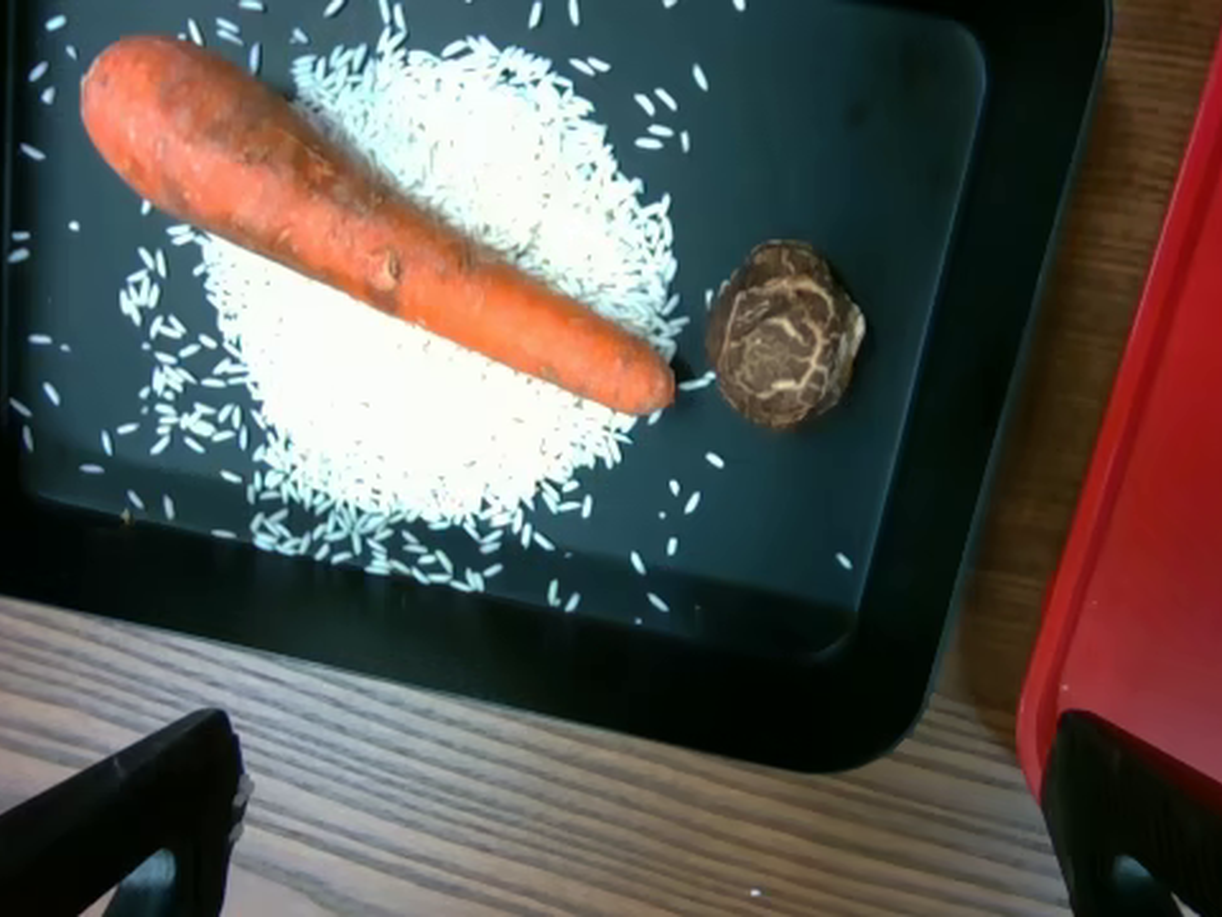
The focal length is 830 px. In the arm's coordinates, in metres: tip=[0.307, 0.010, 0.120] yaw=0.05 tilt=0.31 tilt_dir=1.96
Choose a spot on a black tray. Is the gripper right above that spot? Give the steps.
Black tray: pixel (894, 131)
Going straight down, the gripper lands at: (697, 510)
Offset right in the picture ~ 0.046 m
Offset up in the picture ~ 0.095 m
Picture right, in the arm's axes = (cos(yaw), sin(yaw)) = (cos(0.05), sin(0.05)) = (0.999, 0.050)
Picture up, in the arm's axes = (-sin(yaw), cos(yaw)) = (-0.050, 0.999)
Move = offset right * picture right + offset up * picture up = 0.046 * (0.999, 0.050) + 0.095 * (-0.050, 0.999) = (0.041, 0.097) m
Goal = tip + move = (0.307, 0.010) + (0.041, 0.097) = (0.348, 0.107) m
Distance to move = sqrt(0.041**2 + 0.097**2) = 0.105 m
Lined up (within 0.02 m)? 0.105 >= 0.02, so no
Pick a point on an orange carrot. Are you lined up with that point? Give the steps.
Orange carrot: pixel (199, 136)
Going straight down, the gripper lands at: (697, 510)
Offset right in the picture ~ -0.106 m
Offset up in the picture ~ 0.087 m
Picture right, in the arm's axes = (cos(yaw), sin(yaw)) = (cos(0.05), sin(0.05)) = (0.999, 0.050)
Picture up, in the arm's axes = (-sin(yaw), cos(yaw)) = (-0.050, 0.999)
Move = offset right * picture right + offset up * picture up = -0.106 * (0.999, 0.050) + 0.087 * (-0.050, 0.999) = (-0.110, 0.082) m
Goal = tip + move = (0.307, 0.010) + (-0.110, 0.082) = (0.197, 0.092) m
Distance to move = sqrt((-0.110)**2 + 0.082**2) = 0.137 m
Lined up (within 0.02 m)? 0.137 >= 0.02, so no
